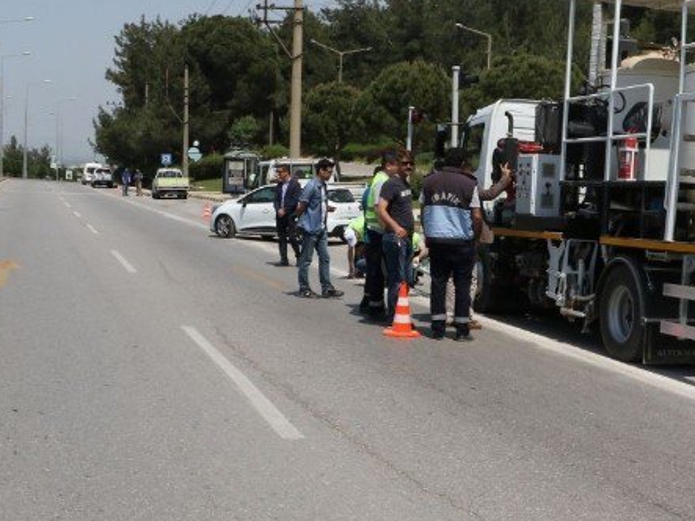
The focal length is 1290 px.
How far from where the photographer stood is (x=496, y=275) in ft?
47.5

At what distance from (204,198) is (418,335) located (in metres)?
57.6

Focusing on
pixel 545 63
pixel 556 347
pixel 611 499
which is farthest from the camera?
pixel 545 63

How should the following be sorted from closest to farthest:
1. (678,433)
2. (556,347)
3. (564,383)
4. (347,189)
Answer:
(678,433)
(564,383)
(556,347)
(347,189)

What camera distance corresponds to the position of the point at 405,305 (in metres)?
12.3

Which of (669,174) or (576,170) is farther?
(576,170)

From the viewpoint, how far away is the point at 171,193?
70.0 m

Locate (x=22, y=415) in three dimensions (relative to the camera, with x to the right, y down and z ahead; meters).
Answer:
(-1.90, 0.90, 7.90)

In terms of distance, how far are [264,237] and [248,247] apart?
3.34 meters

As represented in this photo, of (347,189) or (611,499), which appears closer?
(611,499)

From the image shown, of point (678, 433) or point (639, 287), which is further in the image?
point (639, 287)

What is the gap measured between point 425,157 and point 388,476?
2832 inches

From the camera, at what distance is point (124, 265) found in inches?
800

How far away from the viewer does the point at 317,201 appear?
1679 centimetres

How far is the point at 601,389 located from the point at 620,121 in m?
3.23

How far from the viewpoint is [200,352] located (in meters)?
10.8

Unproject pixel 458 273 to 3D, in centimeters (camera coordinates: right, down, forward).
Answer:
(105, 13, 1219)

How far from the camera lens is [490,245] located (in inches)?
568

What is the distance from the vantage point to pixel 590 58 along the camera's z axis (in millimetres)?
11871

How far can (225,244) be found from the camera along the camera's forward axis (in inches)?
1104

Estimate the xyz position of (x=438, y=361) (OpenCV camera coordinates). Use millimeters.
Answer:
(755, 835, 10699)

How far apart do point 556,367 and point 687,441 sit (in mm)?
3055

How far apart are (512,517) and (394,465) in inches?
44.4
